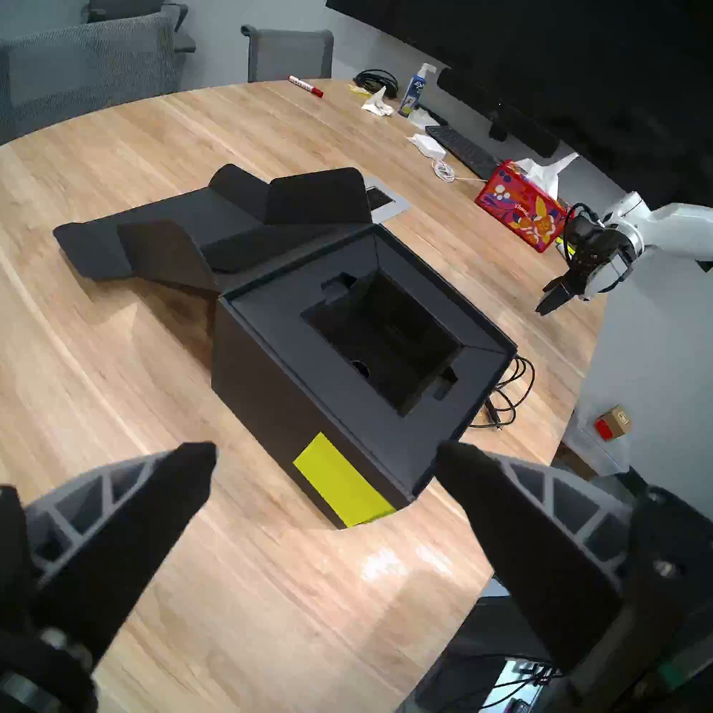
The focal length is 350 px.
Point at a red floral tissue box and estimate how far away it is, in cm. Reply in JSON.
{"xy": [509, 196], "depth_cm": 84.4}
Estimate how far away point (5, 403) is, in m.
0.30
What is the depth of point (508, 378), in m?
0.56
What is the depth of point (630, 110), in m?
0.79
